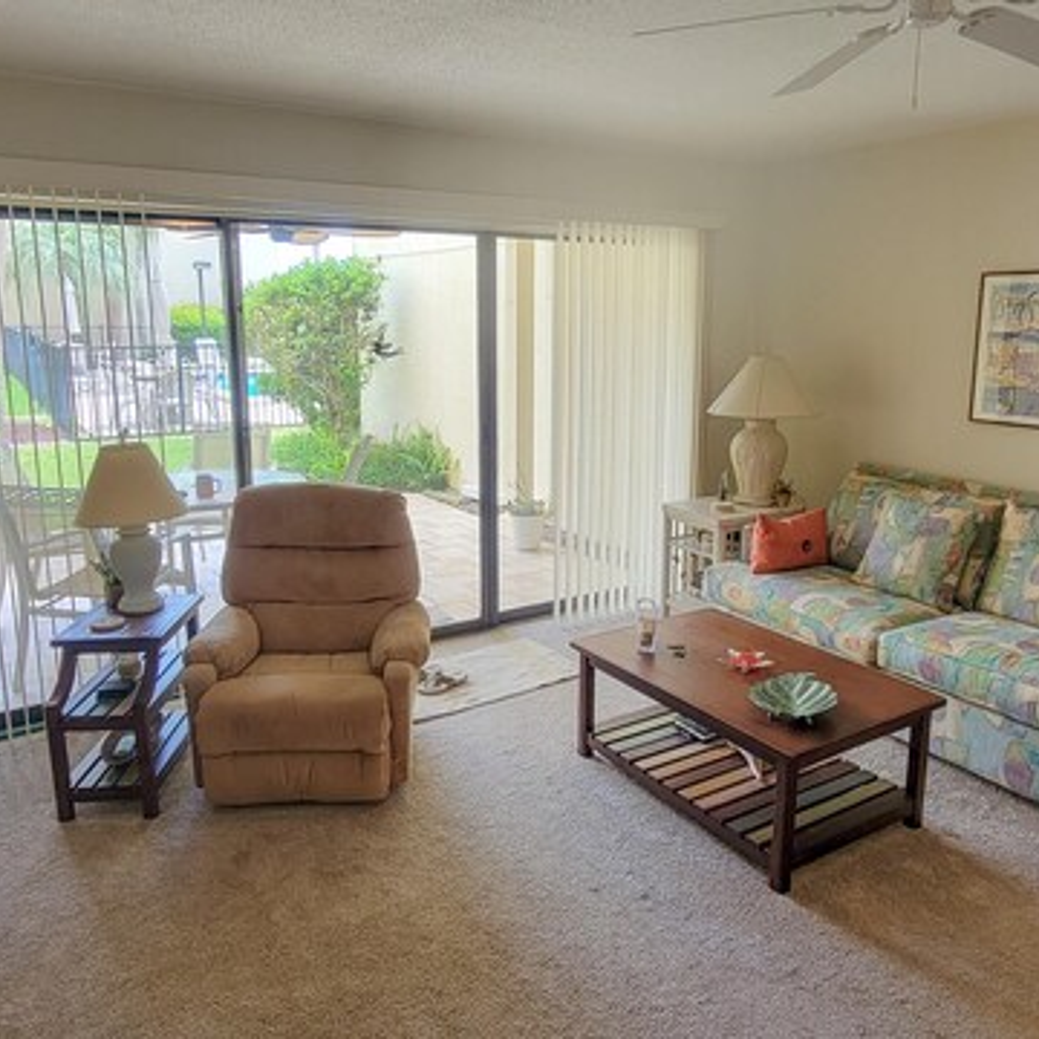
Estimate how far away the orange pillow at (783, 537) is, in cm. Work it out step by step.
Endpoints: (748, 540), (829, 541)
Real span ≈ 35.6 cm
Span in pixels = √((829 - 748)² + (541 - 540)²) = 81 px
Focal length ≈ 920 px
Distance = focal length · real span / span in pixels = 920 · 35.6 / 81 = 404.3 cm
